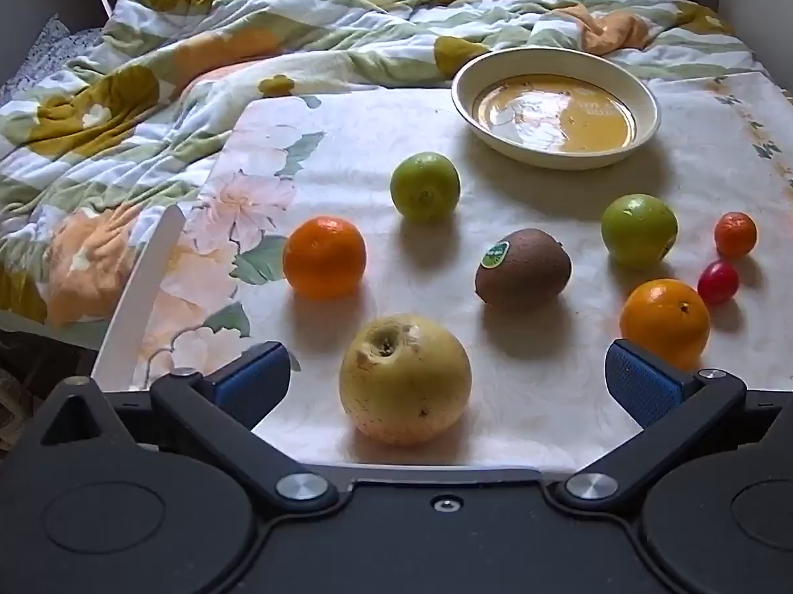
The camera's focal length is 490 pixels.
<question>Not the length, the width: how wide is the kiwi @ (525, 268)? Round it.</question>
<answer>6 cm.</answer>
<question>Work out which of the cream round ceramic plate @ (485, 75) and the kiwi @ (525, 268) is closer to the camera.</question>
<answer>The kiwi.</answer>
